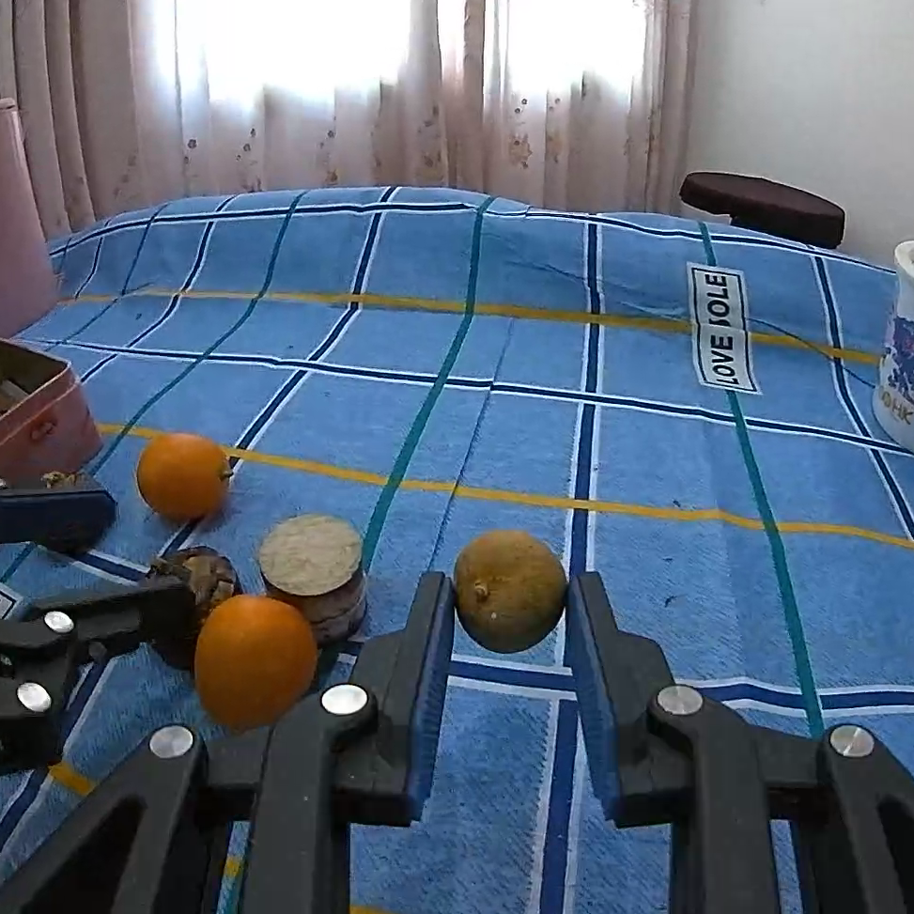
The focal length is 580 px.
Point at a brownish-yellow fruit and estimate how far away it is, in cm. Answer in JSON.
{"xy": [508, 590], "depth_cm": 11.0}
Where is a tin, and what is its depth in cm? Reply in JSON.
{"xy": [18, 413], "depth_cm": 19.2}
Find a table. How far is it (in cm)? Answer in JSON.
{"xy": [687, 452], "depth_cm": 24.8}
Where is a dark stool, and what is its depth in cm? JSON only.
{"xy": [760, 207], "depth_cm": 167.6}
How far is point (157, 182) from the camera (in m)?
0.896
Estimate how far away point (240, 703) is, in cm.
12.7
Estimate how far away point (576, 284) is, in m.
0.344
